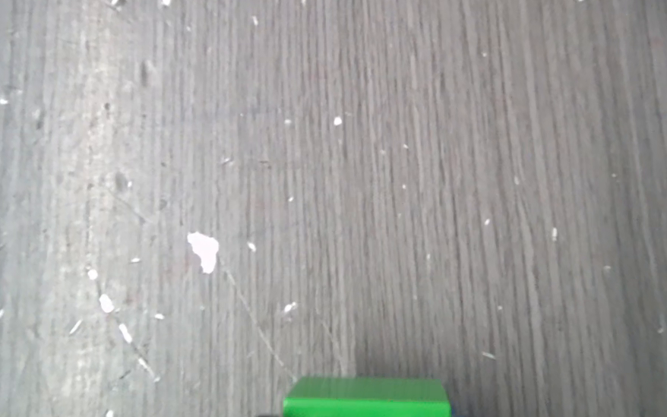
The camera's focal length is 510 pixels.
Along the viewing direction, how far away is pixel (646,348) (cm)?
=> 13.9
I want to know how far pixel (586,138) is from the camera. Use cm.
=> 14.3
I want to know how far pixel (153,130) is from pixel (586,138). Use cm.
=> 12.6
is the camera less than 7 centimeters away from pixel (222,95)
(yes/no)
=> no
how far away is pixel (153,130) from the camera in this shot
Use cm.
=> 15.0
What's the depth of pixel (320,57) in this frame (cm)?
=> 14.9
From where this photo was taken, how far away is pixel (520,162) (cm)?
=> 14.4
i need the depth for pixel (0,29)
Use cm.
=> 15.4
